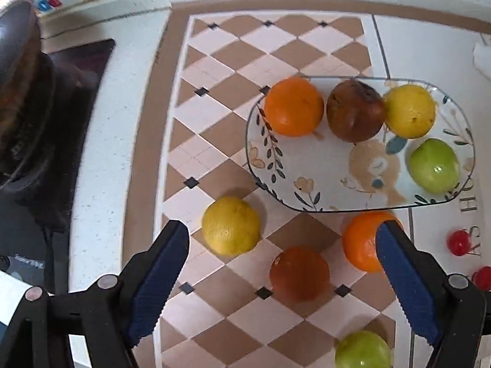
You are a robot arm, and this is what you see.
**Asked which side of the yellow citrus the loose orange near column 365, row 241 is on, which answer would be the truth, right or left?
(A) right (B) left**
A

**Starting from the middle of the photo, should the arm slide left or right to touch the loose orange near column 365, row 241?
(A) left (B) right**
B

